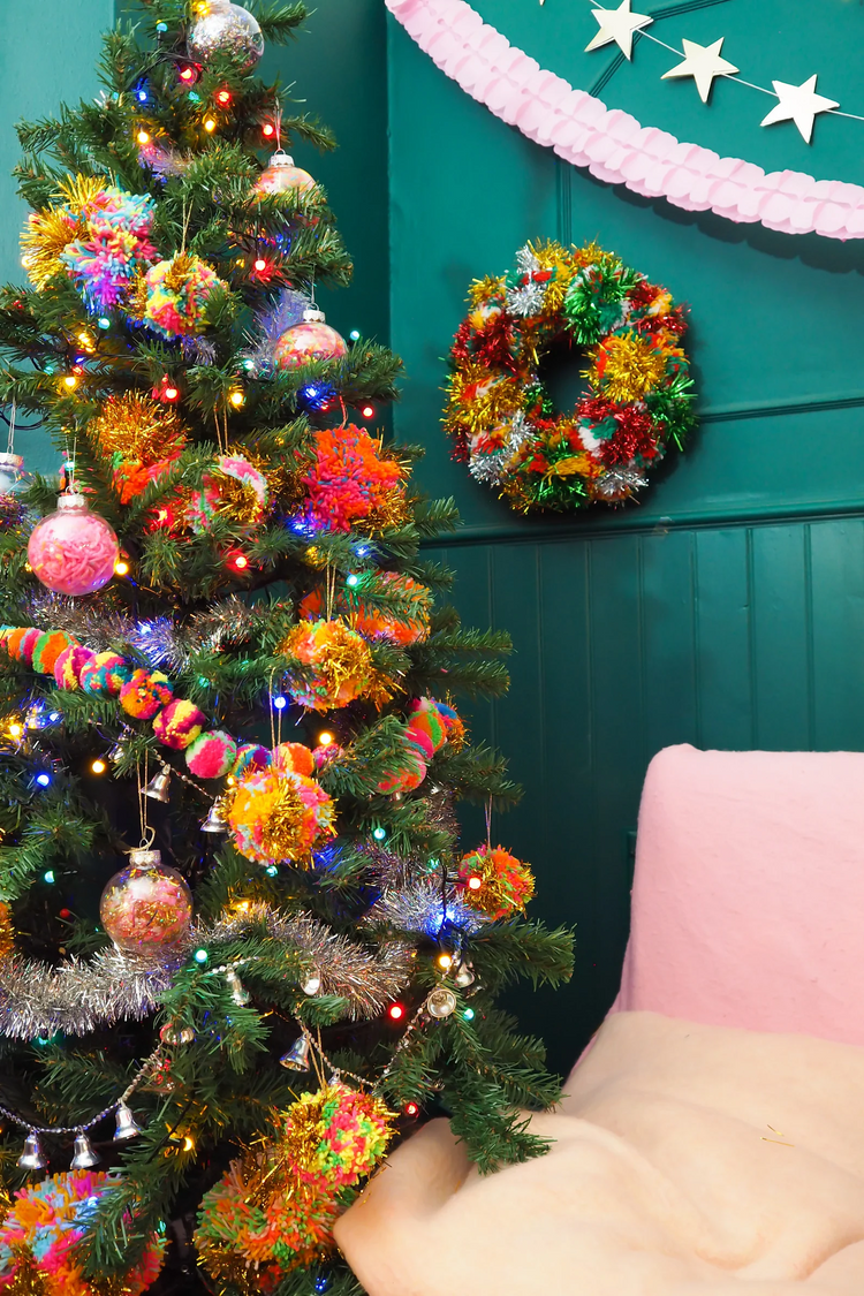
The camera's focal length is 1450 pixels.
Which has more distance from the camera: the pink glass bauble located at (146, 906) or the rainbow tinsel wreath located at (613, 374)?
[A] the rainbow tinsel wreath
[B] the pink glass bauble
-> A
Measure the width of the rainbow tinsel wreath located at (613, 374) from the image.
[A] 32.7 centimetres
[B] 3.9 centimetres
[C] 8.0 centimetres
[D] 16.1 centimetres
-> A
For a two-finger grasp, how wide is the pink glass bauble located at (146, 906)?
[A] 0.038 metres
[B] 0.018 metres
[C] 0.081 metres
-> C
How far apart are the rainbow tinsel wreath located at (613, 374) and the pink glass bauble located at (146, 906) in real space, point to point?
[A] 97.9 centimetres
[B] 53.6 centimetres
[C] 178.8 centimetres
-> A
